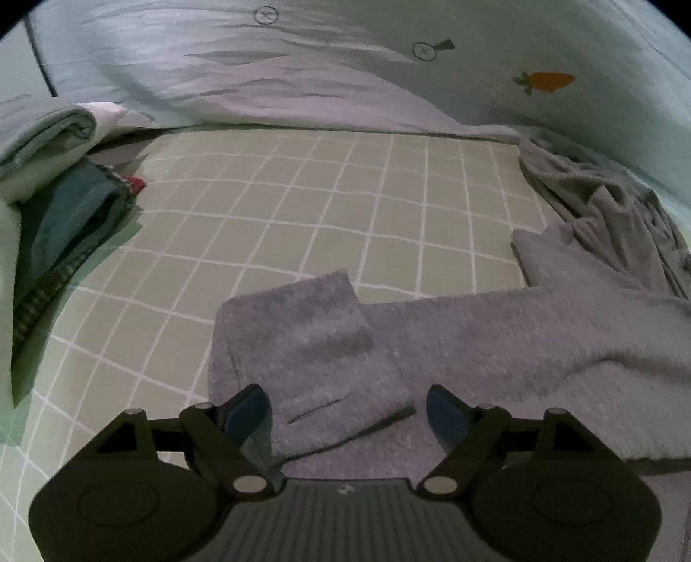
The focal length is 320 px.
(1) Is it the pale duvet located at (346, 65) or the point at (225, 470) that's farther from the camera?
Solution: The pale duvet located at (346, 65).
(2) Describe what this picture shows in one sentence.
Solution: A black two-fingered gripper is held over a grey garment, part of it folded over, on a checked cloth, with pale printed fabric behind and a stack of folded cloths at the left.
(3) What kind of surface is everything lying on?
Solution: It is a soft surface, probably a bed, covered in beige fabric with a grid of white lines.
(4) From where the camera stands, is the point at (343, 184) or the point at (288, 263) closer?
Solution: The point at (288, 263).
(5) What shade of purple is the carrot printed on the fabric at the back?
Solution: It isn't purple; it's orange.
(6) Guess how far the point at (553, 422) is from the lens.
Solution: Approx. 3.1 inches.
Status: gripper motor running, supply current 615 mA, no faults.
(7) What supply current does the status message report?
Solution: The reported supply current is 615 mA.
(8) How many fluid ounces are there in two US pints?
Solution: 32 fluid ounces
